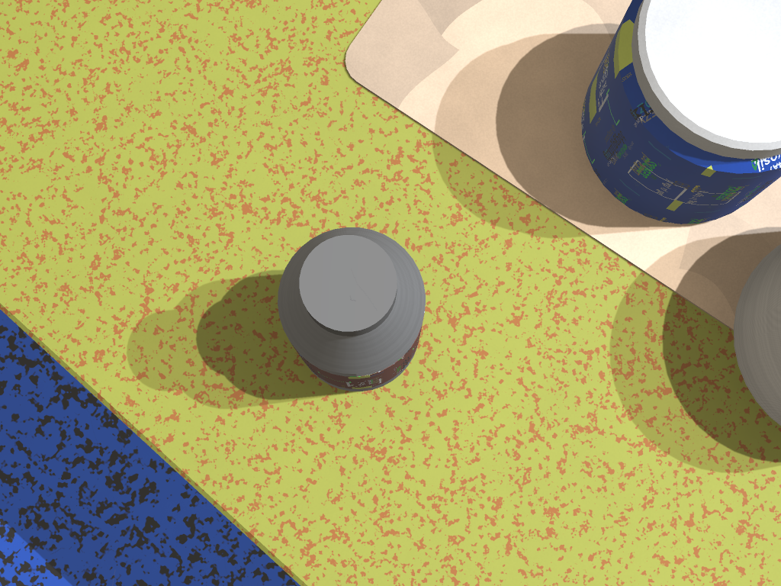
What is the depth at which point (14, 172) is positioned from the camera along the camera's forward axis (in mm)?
534

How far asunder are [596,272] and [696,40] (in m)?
0.128

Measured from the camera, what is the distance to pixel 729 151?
42.5cm

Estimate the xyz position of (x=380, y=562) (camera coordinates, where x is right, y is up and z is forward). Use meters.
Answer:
(-0.004, -0.105, 0.512)

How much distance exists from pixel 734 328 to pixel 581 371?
0.063 m

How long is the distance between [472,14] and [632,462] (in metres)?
0.192

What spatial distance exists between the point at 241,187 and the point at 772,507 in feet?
0.805

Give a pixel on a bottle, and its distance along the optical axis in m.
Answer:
(352,307), 0.402 m

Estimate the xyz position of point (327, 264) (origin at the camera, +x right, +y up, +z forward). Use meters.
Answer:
(-0.019, 0.009, 0.404)

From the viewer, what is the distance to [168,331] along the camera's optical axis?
0.524 metres

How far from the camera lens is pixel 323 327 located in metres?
0.412

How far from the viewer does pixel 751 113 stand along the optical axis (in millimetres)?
420

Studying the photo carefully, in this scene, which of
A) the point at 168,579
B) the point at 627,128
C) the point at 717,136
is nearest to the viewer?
the point at 717,136

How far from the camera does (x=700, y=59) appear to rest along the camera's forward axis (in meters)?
0.422

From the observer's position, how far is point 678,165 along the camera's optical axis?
1.469ft

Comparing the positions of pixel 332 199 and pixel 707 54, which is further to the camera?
pixel 332 199

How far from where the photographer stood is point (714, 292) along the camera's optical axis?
0.525 meters
